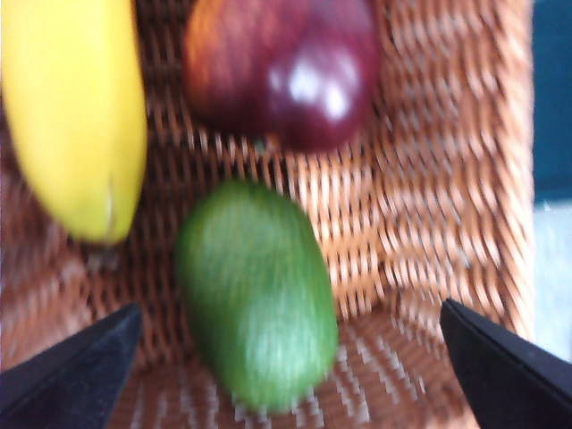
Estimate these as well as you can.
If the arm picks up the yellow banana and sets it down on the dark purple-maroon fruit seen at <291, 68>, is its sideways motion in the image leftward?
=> no
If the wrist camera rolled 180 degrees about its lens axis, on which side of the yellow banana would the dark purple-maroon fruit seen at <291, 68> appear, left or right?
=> left
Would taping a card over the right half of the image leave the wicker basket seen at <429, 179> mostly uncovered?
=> no
